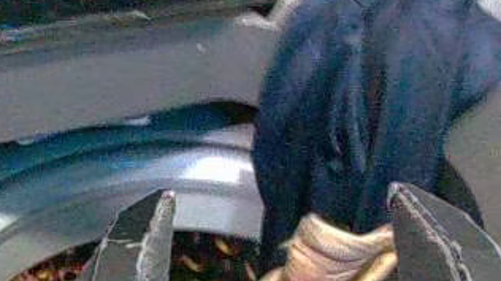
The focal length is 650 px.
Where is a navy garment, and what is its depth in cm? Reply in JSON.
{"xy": [389, 50], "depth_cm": 41.3}
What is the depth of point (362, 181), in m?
0.422
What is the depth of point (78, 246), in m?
0.579
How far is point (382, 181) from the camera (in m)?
0.410
